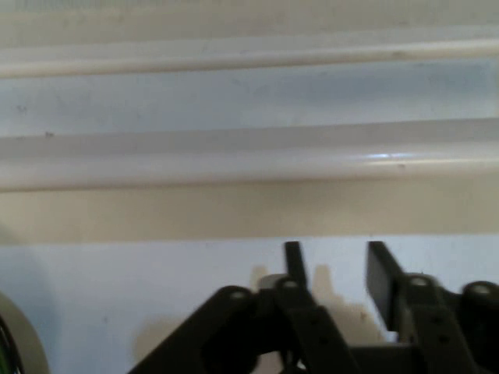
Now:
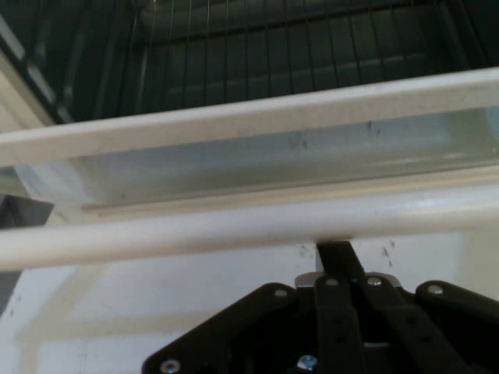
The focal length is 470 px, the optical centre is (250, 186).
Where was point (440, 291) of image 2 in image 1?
on the gripper
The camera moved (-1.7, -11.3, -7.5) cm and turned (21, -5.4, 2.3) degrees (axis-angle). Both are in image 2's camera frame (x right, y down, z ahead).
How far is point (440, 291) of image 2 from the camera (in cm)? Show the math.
In image 1: it moves with the camera, so can't triangulate
Depth ≈ 13.2 cm
